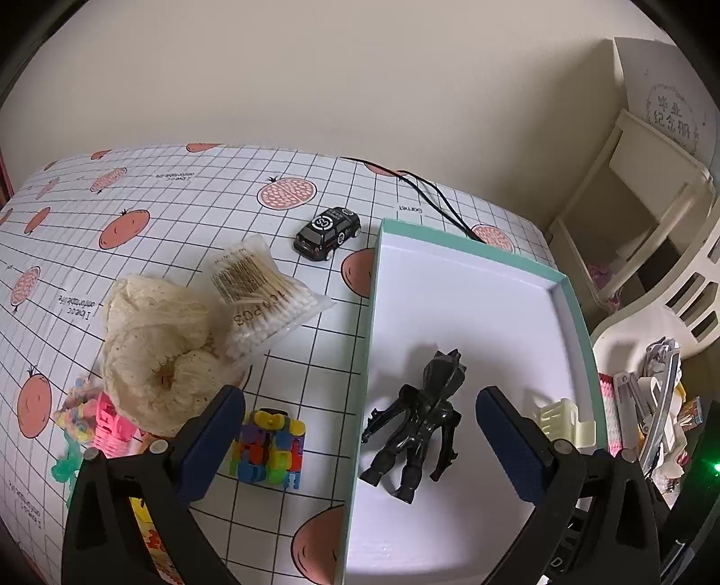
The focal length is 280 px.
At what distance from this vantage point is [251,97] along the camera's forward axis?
0.28 metres

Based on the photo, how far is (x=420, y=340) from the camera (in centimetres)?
22.9

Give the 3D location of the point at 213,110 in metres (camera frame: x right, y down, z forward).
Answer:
(-0.201, -0.269, 0.268)

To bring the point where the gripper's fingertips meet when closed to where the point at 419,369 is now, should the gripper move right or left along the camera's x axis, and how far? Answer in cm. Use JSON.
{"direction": "right", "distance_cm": 4.8}

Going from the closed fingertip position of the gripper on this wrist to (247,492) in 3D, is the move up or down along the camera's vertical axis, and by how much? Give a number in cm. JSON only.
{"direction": "down", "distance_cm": 7.8}

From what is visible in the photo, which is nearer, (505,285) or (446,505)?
(446,505)

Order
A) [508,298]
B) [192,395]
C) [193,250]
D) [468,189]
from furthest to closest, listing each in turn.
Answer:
[468,189], [508,298], [193,250], [192,395]

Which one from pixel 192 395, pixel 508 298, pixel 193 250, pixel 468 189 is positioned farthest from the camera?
pixel 468 189

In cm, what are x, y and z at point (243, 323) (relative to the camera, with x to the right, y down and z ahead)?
(-7.4, 1.1, 16.5)

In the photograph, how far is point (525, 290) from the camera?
31.2 cm

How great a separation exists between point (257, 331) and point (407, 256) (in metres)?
0.18

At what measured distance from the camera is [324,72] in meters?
0.30

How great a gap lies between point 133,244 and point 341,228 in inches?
8.11

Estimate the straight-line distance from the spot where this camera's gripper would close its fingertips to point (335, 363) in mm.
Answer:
69

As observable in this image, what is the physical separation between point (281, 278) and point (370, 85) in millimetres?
342

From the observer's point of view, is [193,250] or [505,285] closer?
[193,250]

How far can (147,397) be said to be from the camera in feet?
0.39

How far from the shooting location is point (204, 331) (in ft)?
0.51

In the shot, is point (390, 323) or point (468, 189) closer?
point (390, 323)

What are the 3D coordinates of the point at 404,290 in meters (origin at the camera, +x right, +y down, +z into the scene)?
(0.042, -0.015, 0.255)

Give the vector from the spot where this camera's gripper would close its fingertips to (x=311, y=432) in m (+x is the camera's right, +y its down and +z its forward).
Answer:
(-0.031, 0.047, 0.033)

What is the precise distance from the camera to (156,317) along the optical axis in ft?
0.47

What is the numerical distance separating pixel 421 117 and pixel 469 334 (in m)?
0.34

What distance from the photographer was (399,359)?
214 millimetres

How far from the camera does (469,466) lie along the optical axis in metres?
0.18

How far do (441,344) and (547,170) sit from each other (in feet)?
1.30

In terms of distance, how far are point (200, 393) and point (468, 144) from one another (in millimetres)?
479
